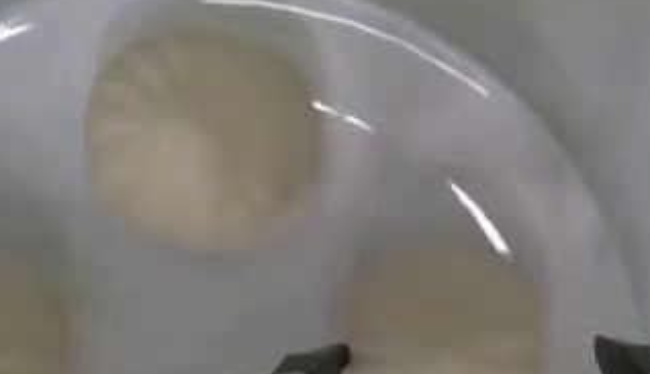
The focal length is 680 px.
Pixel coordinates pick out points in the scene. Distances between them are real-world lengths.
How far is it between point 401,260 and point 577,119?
0.329 ft

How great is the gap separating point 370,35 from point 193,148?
0.081 meters

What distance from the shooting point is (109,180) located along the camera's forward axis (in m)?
0.275

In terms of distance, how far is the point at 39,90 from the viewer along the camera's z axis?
0.889 feet

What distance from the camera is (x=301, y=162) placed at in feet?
0.903

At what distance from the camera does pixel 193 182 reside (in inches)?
10.81

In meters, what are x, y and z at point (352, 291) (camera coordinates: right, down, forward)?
(0.012, 0.041, 0.268)

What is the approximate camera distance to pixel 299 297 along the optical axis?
26.9 cm

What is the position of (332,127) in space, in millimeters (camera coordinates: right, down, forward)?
(4, -24, 276)

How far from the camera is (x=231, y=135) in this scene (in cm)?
27.5

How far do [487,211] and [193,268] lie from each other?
0.383 ft

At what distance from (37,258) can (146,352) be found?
0.171 ft

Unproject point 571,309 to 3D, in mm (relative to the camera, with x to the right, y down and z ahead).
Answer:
(97, 49, 253)

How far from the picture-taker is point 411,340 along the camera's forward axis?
0.272 m

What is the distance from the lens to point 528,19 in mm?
292

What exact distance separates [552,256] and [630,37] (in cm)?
11.2

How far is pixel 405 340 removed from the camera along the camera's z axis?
0.272m

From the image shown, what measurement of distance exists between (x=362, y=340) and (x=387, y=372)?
0.018 meters
